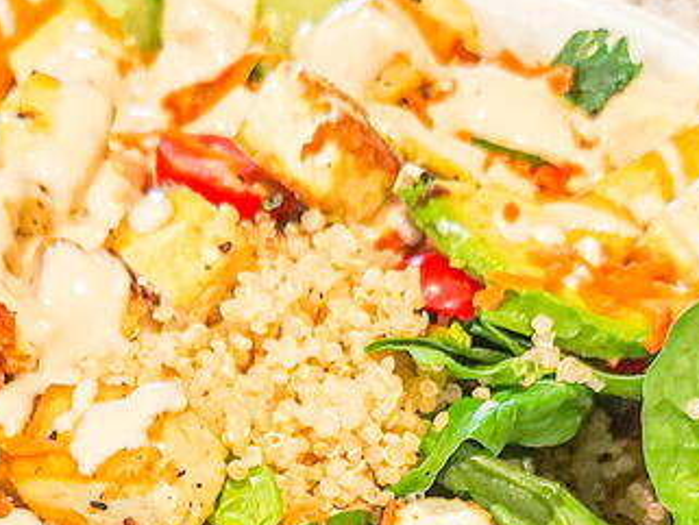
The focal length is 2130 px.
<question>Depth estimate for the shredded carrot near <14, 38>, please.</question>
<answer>~40.5 cm.</answer>
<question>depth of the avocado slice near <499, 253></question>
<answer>~35.5 cm.</answer>
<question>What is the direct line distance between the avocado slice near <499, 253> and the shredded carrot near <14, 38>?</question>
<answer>~11.1 cm.</answer>
